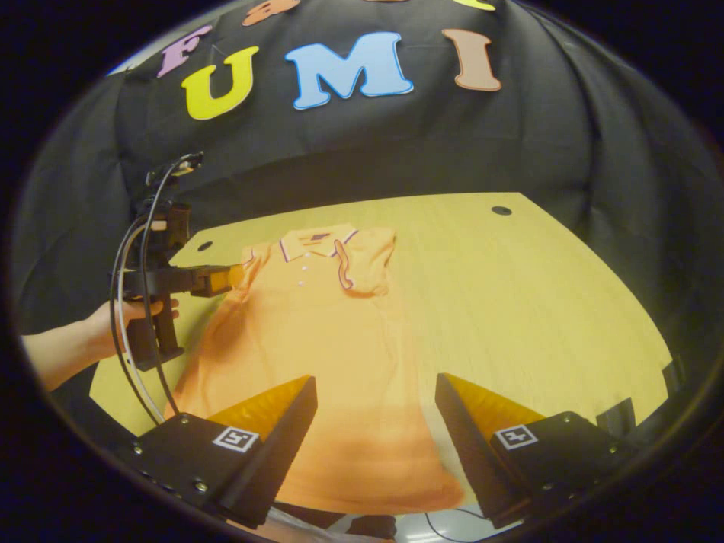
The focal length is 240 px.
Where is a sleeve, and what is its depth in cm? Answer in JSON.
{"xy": [366, 252], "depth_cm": 44.1}
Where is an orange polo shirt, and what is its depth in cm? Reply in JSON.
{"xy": [309, 319], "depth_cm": 33.4}
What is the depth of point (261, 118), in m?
0.51
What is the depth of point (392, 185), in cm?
65.5
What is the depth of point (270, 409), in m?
0.10
